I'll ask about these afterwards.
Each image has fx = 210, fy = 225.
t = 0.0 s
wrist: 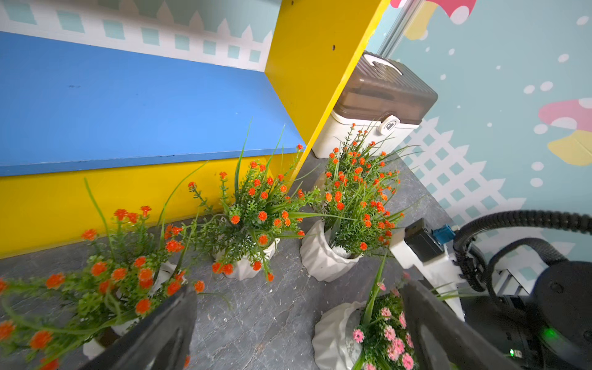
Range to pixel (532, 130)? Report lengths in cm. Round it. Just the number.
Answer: 50
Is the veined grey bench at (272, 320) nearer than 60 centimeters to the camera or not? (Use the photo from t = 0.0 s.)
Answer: yep
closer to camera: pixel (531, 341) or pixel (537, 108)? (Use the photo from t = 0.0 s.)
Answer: pixel (531, 341)
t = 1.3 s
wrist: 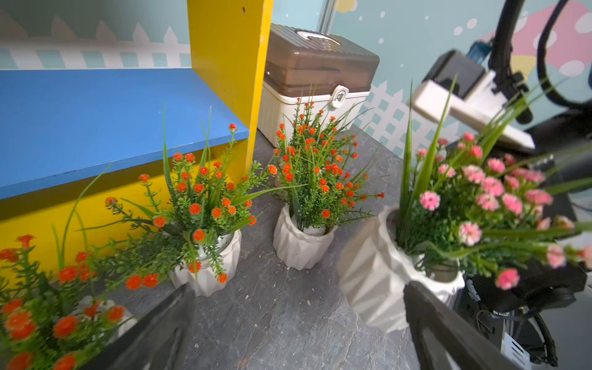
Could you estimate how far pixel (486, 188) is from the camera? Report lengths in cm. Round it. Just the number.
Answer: 13
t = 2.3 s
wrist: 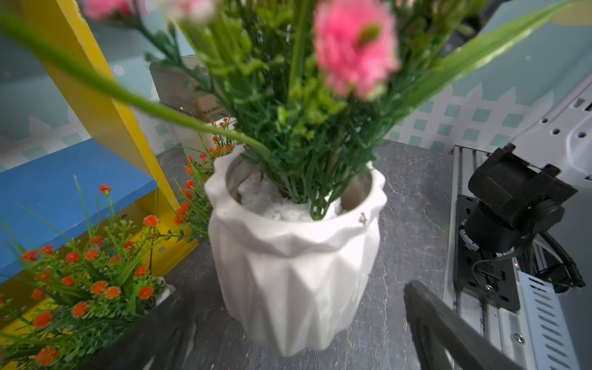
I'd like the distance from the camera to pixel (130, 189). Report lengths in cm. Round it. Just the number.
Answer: 24
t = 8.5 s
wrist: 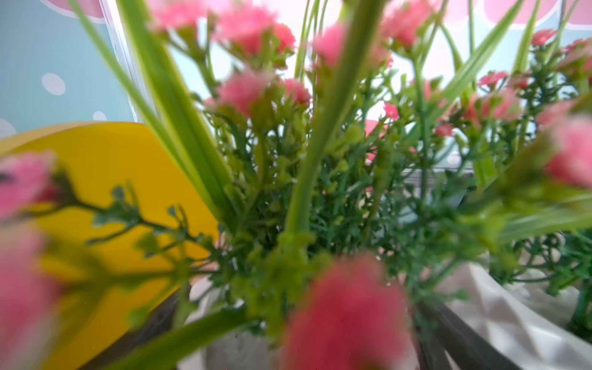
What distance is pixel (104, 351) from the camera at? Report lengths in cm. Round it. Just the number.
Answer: 6
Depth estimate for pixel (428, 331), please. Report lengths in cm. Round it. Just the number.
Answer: 7
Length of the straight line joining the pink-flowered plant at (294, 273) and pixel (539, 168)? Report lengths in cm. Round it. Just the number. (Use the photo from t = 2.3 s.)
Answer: 34
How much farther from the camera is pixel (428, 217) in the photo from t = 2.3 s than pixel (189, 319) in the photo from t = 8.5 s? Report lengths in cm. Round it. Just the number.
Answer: 29
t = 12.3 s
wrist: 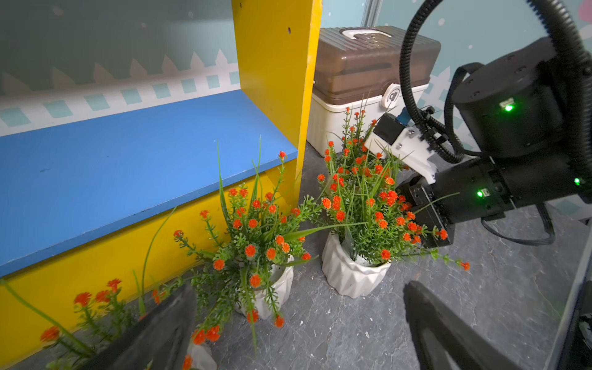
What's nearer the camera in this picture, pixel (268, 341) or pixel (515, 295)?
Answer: pixel (268, 341)
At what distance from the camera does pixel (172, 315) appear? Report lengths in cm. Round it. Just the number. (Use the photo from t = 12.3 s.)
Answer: 8
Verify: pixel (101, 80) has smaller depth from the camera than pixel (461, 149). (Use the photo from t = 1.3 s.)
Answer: nope
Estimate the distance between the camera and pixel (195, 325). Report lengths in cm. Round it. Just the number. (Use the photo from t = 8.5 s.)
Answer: 7
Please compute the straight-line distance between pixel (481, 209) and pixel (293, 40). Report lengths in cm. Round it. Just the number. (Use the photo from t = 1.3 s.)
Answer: 42
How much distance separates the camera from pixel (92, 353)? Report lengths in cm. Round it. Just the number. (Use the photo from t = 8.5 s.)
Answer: 14
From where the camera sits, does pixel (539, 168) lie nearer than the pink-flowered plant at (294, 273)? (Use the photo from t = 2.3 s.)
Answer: nope
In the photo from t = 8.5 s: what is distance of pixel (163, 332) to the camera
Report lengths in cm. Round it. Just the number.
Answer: 8
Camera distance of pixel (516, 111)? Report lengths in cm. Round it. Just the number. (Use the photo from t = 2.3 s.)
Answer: 48
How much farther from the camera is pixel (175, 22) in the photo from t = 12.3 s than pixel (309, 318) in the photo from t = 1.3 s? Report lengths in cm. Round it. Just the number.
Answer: 15
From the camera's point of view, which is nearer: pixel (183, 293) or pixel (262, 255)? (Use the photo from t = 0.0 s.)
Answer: pixel (183, 293)
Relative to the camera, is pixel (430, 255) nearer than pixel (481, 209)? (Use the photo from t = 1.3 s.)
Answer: nope
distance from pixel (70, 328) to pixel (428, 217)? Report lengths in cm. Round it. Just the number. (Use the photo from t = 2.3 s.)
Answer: 47
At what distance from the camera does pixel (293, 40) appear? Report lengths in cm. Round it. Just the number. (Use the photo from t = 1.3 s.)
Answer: 42
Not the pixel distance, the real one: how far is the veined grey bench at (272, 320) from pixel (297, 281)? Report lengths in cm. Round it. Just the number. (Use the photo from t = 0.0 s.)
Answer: 7
